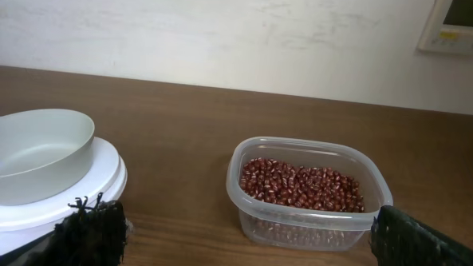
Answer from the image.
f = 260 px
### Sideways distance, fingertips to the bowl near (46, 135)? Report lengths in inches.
left by 10

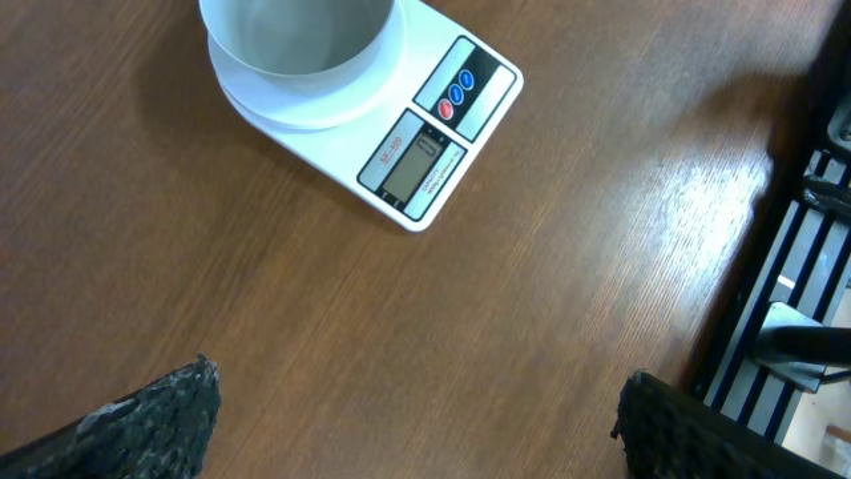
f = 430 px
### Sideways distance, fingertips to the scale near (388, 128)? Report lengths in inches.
left by 1

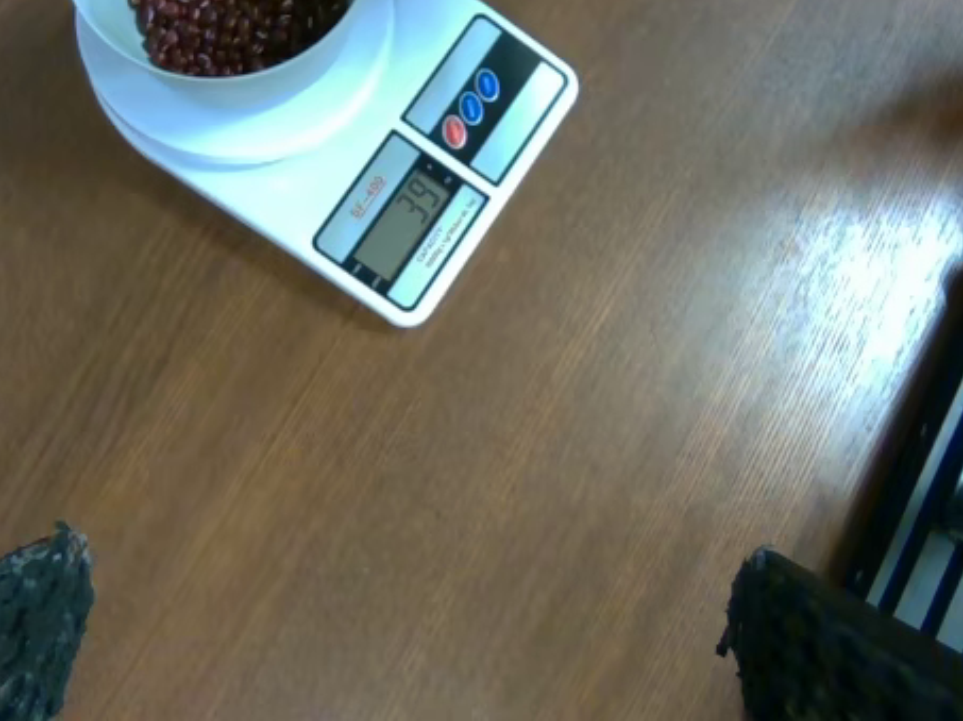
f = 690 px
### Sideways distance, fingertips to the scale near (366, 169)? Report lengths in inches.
left by 1

